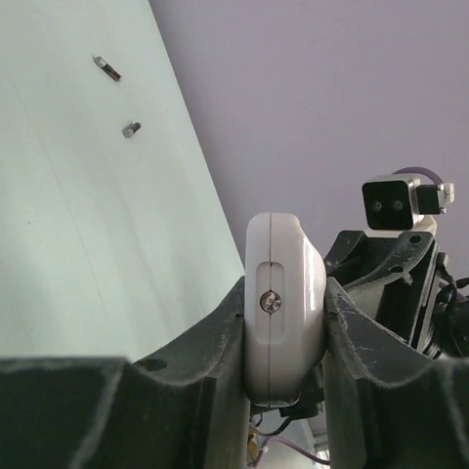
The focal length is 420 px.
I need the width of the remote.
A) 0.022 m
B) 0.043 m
A)
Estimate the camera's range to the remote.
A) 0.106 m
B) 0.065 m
A)
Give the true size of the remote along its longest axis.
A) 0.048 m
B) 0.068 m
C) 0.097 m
A)
